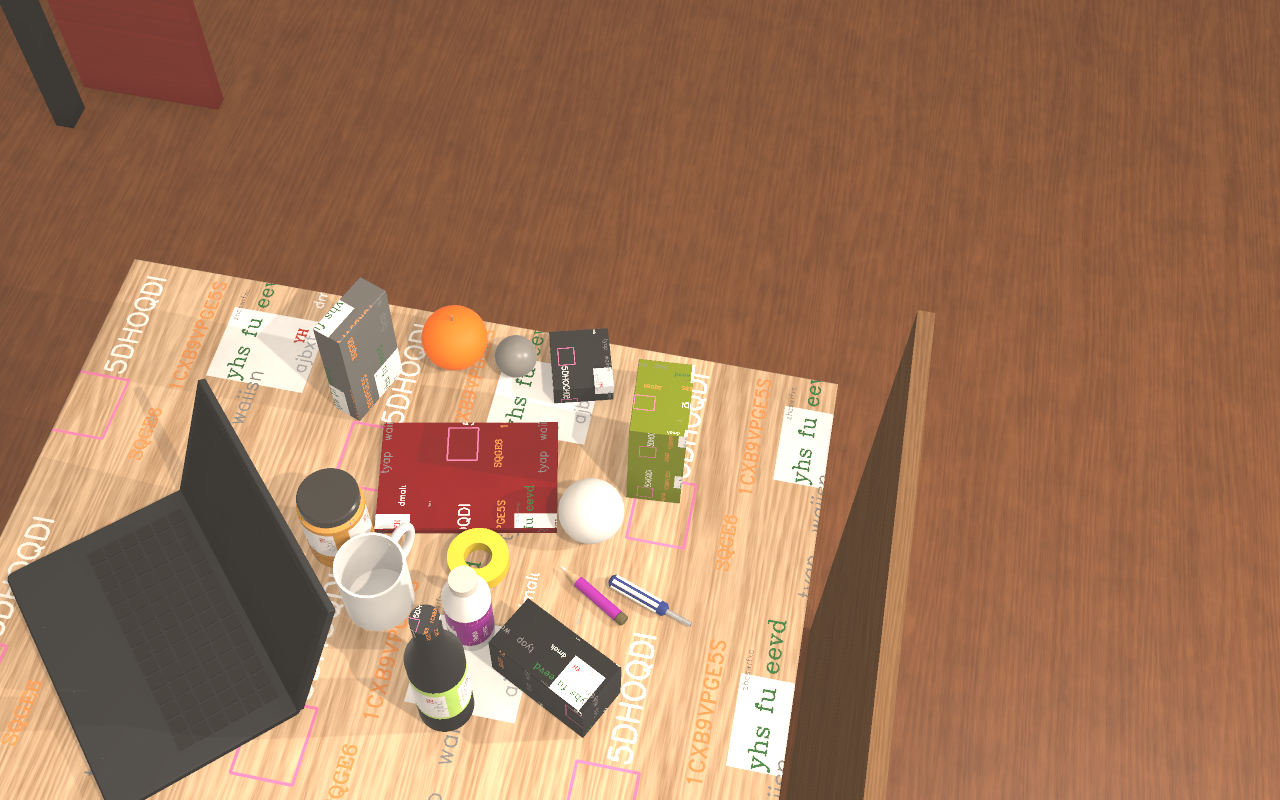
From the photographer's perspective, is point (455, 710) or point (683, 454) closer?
point (455, 710)

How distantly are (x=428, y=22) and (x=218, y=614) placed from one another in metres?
1.923

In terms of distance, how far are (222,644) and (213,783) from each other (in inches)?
5.84

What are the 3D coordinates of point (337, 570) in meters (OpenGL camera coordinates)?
(-0.323, -0.182, -1.508)

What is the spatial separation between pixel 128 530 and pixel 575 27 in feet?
6.176

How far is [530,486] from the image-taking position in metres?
1.643

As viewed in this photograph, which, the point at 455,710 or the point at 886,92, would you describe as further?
the point at 886,92

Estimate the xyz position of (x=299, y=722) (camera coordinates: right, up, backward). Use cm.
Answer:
(-36.1, -34.2, -149.8)

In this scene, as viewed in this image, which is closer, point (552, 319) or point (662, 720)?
point (662, 720)

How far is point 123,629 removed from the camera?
5.032ft

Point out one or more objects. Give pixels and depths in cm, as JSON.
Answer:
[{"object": "ball", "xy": [515, 356], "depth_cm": 169.4}, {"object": "book", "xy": [468, 477], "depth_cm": 164.7}]

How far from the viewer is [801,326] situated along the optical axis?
2736mm

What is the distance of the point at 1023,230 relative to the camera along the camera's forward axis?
287.8 cm

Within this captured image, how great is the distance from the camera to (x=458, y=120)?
2.991 metres

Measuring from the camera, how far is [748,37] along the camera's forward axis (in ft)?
10.322

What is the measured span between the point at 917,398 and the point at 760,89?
1.662 metres

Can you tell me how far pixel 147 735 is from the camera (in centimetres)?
147.4

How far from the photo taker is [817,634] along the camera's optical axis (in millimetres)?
2220
